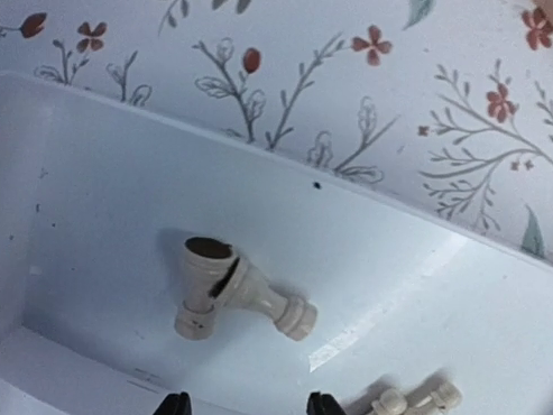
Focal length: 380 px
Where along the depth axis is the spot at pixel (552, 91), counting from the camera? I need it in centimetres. Estimated at 11.4 centimetres.
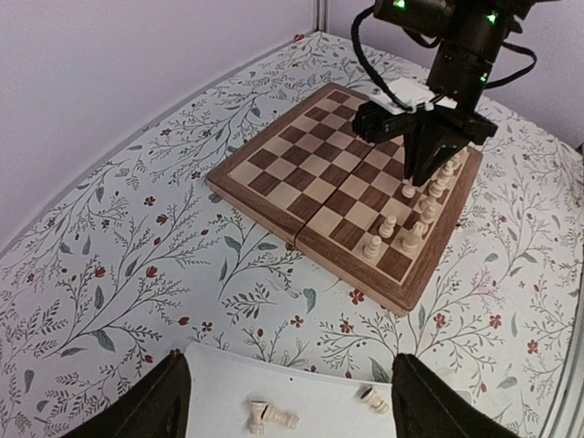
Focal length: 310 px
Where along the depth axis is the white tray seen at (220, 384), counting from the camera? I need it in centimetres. Estimated at 26.2 centimetres.
